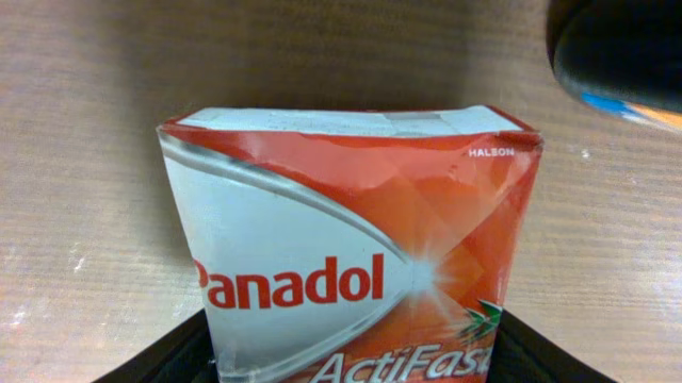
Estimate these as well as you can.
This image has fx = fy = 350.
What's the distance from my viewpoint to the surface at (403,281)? Roughly 6.3 cm
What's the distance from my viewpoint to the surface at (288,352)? Roughly 6.4 cm
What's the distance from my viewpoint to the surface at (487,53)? Roughly 9.4 cm
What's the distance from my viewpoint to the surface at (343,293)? Roughly 6.2 cm
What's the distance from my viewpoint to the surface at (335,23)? Roughly 8.7 cm
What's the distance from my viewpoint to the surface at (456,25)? Roughly 9.0 cm
